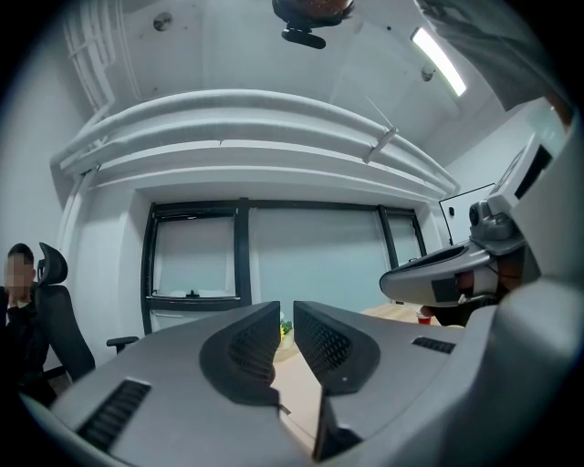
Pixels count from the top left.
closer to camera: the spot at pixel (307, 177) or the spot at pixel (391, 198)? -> the spot at pixel (307, 177)
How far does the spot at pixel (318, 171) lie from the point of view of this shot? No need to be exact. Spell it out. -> one hundred fifteen centimetres
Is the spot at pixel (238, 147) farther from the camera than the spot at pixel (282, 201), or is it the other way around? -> the spot at pixel (282, 201)
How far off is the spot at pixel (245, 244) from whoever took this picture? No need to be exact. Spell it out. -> one hundred eight centimetres
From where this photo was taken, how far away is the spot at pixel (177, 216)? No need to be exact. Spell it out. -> one hundred centimetres
